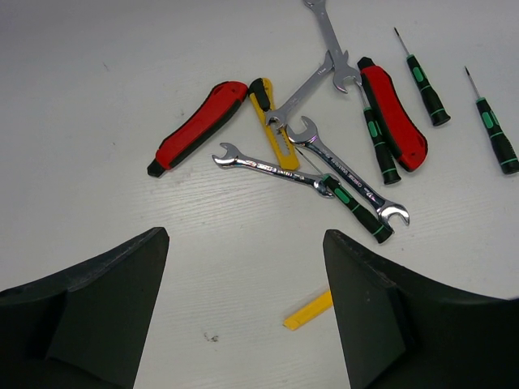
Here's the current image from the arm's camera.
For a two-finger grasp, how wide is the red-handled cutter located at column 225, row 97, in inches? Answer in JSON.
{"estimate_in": 1.3}
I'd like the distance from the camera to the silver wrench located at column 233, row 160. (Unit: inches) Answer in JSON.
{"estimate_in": 15.1}
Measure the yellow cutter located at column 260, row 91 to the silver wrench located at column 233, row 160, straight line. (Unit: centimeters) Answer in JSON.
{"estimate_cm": 9.3}
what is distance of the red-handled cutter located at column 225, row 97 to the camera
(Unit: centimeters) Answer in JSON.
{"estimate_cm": 38.4}
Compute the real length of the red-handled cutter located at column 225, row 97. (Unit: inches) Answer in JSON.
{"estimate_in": 6.2}
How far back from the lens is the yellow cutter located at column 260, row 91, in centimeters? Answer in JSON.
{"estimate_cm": 39.2}
